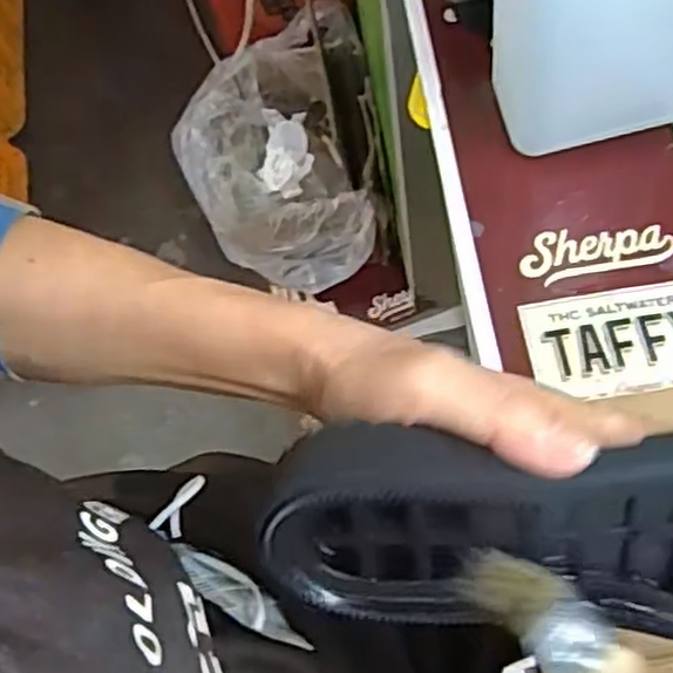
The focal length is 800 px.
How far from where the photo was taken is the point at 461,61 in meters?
0.54

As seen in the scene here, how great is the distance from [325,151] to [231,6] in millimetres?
311

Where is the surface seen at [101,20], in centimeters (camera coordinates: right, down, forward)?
(-48.6, -66.1, 178.0)

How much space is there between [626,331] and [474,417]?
0.23m

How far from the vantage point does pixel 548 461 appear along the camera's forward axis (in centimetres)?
22.6

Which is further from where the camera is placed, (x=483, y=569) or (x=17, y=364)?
(x=17, y=364)

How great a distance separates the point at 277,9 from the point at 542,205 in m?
1.04

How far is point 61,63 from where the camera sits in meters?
1.82

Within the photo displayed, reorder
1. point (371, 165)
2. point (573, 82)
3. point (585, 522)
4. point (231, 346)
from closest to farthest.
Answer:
1. point (585, 522)
2. point (231, 346)
3. point (573, 82)
4. point (371, 165)

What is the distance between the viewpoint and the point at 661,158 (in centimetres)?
47.4

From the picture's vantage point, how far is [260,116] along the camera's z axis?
126.2 cm

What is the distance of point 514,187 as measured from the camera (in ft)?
1.56

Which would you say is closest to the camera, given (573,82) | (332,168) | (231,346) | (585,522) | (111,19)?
(585,522)

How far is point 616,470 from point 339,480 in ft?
0.27

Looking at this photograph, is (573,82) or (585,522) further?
(573,82)

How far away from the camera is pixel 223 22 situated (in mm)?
1439

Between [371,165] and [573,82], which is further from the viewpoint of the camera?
[371,165]

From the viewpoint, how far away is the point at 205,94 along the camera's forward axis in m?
1.22

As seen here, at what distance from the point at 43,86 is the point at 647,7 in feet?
5.54

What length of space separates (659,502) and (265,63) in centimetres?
117.4

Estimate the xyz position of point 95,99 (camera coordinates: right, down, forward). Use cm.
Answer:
(-50.5, -50.3, 179.6)

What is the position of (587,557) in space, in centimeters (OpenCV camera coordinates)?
(8.5, 7.5, 26.0)

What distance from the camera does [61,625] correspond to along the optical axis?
18.8cm
